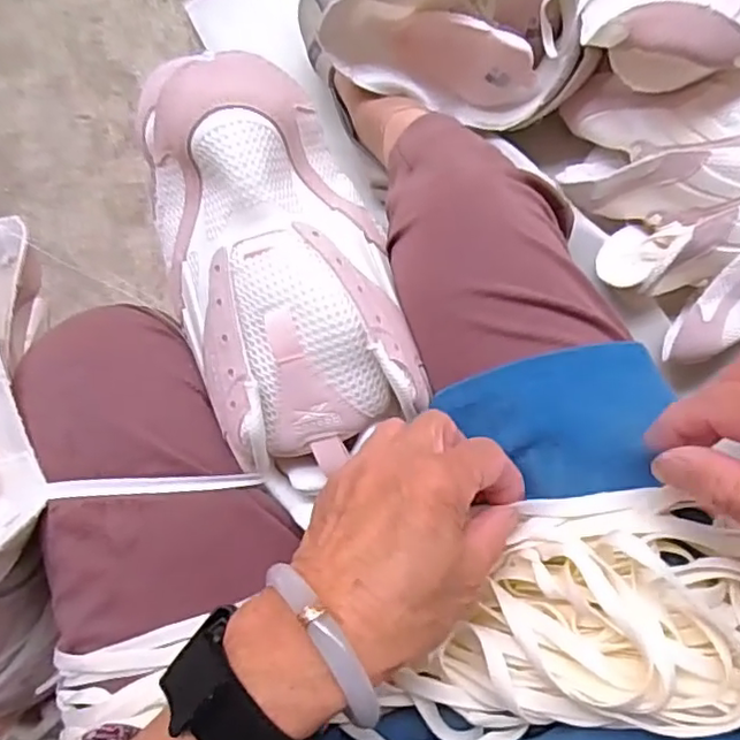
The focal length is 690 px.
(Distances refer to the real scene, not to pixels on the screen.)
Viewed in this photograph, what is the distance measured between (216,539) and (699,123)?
1.765ft

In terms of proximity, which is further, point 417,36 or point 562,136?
point 562,136

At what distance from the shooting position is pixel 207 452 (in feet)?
1.170

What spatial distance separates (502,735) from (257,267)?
0.241 metres

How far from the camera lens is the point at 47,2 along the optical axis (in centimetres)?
91.6

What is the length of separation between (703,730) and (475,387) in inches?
6.66

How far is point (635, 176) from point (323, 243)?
1.274ft

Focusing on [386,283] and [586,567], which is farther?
[386,283]

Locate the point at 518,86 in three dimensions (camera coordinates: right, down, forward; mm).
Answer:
(142, -271, 677)

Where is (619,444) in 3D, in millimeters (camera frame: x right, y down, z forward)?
(116, 35, 321)

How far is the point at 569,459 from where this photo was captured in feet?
1.036

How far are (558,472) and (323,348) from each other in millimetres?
123

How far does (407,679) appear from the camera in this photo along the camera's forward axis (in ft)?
1.006

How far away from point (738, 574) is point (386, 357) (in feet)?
0.576

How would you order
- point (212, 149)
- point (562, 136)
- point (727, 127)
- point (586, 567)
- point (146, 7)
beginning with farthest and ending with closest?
point (146, 7), point (562, 136), point (727, 127), point (212, 149), point (586, 567)

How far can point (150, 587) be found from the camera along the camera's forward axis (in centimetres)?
33.5

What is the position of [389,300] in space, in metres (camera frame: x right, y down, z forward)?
(0.010, -0.035, 0.355)

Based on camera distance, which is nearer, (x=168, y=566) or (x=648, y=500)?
(x=648, y=500)

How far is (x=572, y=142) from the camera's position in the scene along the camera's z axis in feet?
2.390

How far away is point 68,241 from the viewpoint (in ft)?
2.792

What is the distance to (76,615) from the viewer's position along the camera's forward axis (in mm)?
335

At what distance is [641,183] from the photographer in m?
0.615

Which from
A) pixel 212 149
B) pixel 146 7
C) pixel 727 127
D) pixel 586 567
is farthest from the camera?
pixel 146 7
